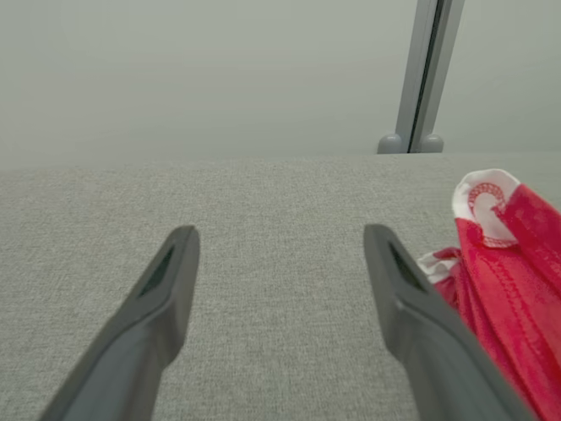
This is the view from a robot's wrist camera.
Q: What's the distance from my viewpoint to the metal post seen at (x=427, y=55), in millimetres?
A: approximately 645 mm
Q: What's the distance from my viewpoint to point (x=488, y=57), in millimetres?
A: approximately 640 mm
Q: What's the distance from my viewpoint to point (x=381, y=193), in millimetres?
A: approximately 318 mm
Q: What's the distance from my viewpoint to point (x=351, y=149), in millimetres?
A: approximately 728 mm
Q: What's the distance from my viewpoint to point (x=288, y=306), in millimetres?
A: approximately 219 mm
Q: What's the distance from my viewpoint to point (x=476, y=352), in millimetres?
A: approximately 67 mm
